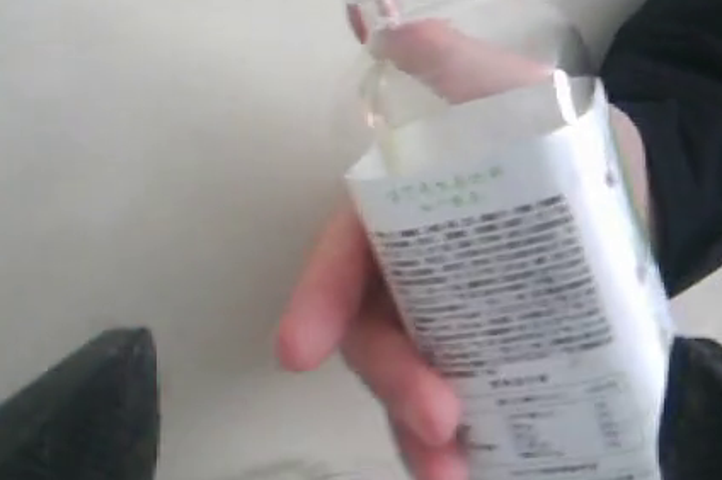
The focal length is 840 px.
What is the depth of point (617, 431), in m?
0.174
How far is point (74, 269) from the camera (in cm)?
26.3
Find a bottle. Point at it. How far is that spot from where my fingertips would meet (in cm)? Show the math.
Where the fingertips would meet: pixel (423, 392), depth ≈ 12.0 cm
Bottle: pixel (489, 189), depth ≈ 16.7 cm
Ahead = object depth - fingertip depth = 16.7 - 12.0 = 4.7 cm
Right of the fingertips ≈ 1.4 cm
Down from the fingertips ≈ -2.8 cm
Total distance = √(ahead² + right² + down²) = √(4.7² + 1.4² + (-2.8)²) = 5.6 cm
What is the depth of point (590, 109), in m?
0.169
